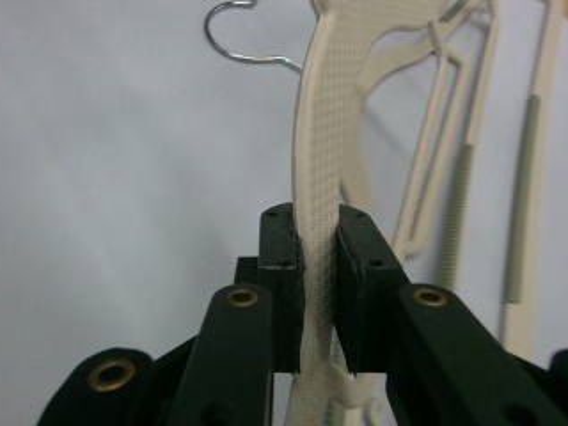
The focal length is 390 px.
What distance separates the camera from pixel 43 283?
0.442 feet

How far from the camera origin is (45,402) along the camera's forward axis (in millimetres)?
119

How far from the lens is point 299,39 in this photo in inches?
8.80

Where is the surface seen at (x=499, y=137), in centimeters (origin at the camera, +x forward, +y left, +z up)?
(22.6, -12.6, 4.4)

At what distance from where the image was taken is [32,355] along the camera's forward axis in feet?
0.407

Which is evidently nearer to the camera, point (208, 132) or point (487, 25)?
point (208, 132)

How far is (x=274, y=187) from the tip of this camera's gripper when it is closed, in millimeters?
66

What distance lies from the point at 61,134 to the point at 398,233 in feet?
0.507

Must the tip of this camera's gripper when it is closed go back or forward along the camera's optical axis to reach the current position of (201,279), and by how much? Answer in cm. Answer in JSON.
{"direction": "forward", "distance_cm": 3.6}

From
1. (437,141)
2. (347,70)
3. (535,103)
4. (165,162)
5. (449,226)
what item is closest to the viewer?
(347,70)

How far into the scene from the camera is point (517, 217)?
0.199m

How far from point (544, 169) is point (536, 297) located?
8.2 cm

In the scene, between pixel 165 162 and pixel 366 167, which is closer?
pixel 165 162

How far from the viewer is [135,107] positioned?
17.7 cm

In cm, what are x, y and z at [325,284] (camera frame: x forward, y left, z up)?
(8.7, -0.9, -1.6)

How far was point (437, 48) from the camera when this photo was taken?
0.805 feet

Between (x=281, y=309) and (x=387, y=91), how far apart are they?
181mm

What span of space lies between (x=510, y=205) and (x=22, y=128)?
0.775 feet

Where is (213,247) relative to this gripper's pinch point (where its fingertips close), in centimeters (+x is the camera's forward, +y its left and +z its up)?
(4.3, 3.5, -0.8)

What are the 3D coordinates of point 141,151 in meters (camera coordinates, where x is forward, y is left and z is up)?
(0.167, 0.063, 0.027)

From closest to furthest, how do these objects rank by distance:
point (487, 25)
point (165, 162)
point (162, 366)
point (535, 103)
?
1. point (162, 366)
2. point (165, 162)
3. point (535, 103)
4. point (487, 25)

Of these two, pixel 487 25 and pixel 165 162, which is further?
pixel 487 25

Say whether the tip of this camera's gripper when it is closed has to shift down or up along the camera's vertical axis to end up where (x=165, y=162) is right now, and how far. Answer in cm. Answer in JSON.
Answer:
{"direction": "up", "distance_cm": 2.9}

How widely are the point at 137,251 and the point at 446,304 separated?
0.117 meters

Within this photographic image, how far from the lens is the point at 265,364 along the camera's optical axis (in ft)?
0.176

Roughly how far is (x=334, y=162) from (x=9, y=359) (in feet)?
0.398

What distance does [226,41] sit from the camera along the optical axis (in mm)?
209
